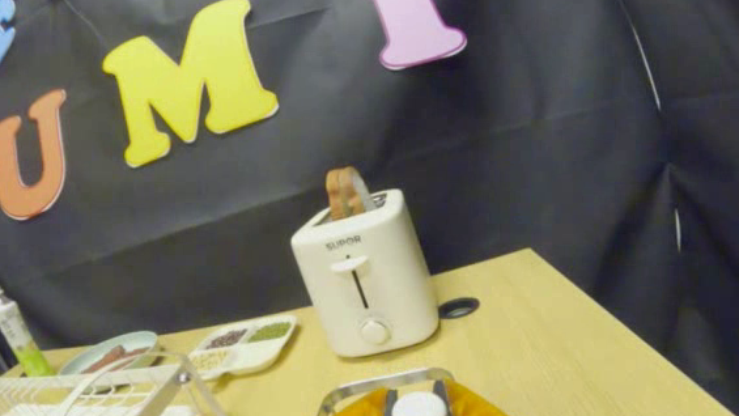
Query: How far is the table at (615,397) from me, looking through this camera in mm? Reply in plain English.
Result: Maybe 225 millimeters.
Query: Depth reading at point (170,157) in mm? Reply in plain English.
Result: 743 millimeters, roughly.
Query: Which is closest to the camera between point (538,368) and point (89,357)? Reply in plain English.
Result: Point (538,368) is nearer the lens.
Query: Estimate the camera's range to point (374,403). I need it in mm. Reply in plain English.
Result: Somewhere near 121 millimeters.
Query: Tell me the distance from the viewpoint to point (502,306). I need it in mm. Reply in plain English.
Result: Its depth is about 433 millimeters.
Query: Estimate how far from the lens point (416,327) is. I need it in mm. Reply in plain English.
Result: The depth is 409 millimeters.
